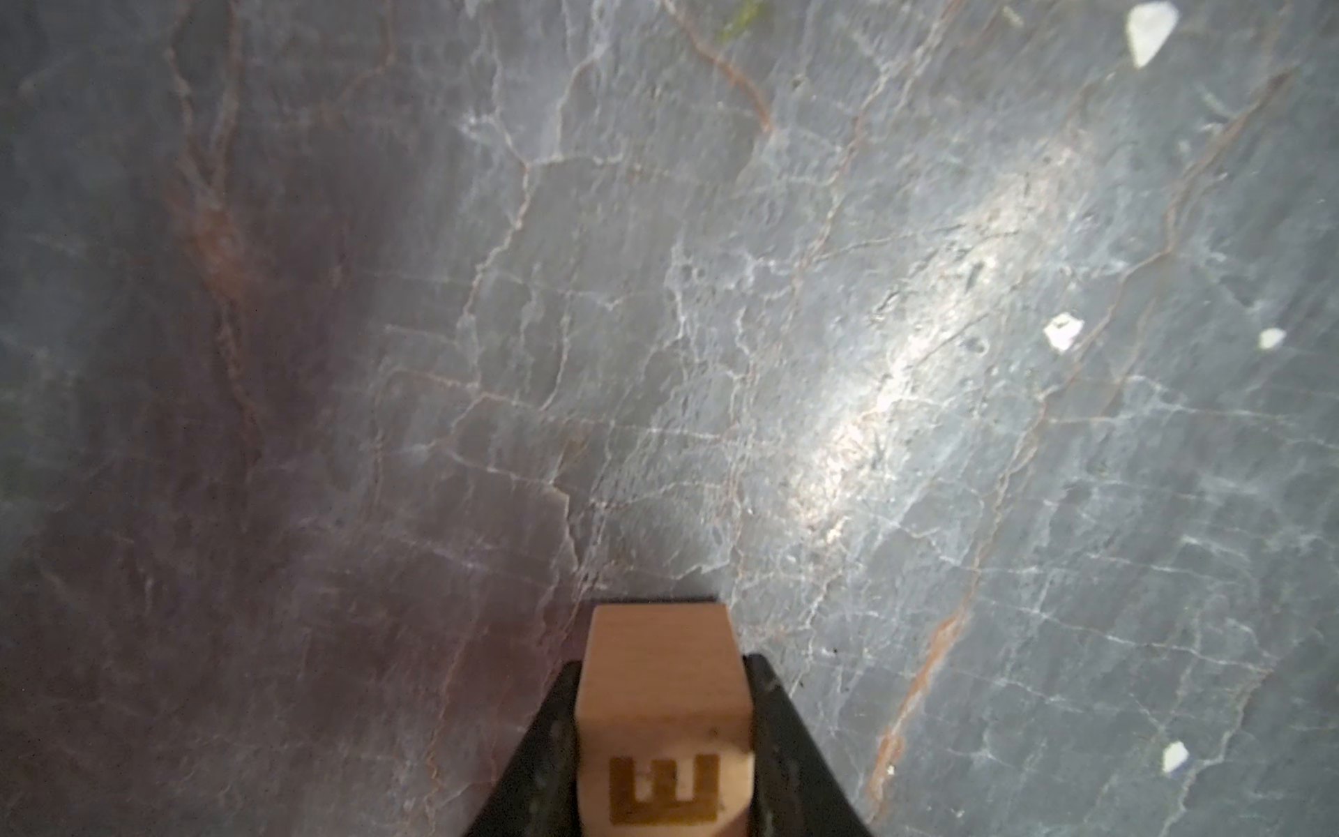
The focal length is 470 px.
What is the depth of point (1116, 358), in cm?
9.7
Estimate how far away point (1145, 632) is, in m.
0.114
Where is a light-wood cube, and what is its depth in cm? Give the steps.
Location: (662, 695)
Endpoints: (575, 720), (752, 720)
Span in pixels = 752 - 575 = 177 px
Actual span: about 2.9 cm
Distance from the camera = focal length * actual span / span in pixels = 470 * 2.9 / 177 = 7.7 cm
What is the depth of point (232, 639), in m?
0.108
